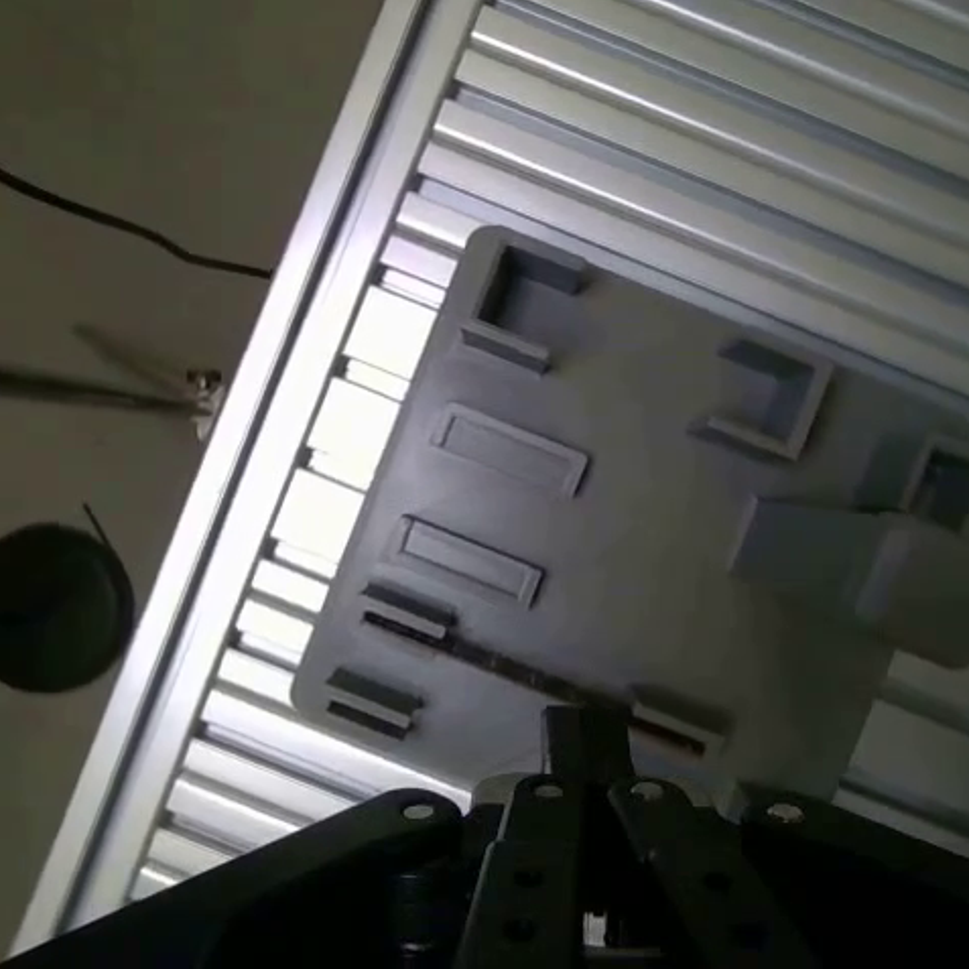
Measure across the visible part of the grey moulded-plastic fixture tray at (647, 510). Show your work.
Real size ≈ 21.5 cm
Edge pixels: (380, 465), (885, 668)
Apparent size = √((885 - 380)² + (668 - 465)²) = 544 px
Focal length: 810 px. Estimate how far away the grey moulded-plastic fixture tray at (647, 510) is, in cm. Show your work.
Depth = focal length × real size / apparent size = 810 × 21.5 / 544 = 32.0 cm
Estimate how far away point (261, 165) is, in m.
1.13
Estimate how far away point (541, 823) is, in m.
0.11
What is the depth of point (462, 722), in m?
0.32
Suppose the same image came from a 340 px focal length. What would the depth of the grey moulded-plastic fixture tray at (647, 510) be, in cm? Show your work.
Depth = focal length × real size / apparent size = 340 × 21.5 / 544 = 13.4 cm
